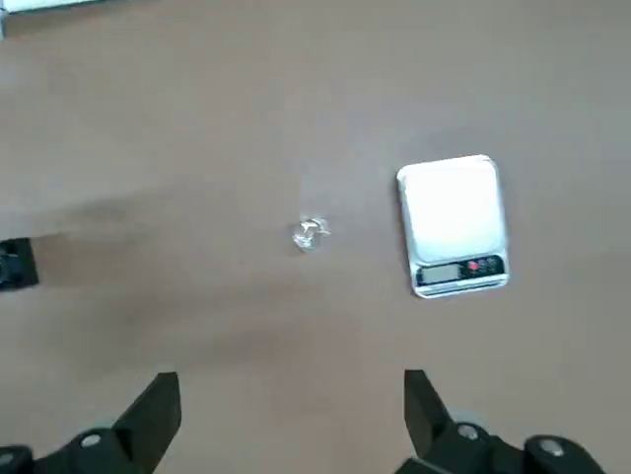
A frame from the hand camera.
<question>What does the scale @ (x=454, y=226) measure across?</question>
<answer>15.1 cm</answer>
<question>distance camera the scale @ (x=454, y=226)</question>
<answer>56.6 cm</answer>
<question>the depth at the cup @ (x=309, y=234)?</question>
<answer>59.5 cm</answer>
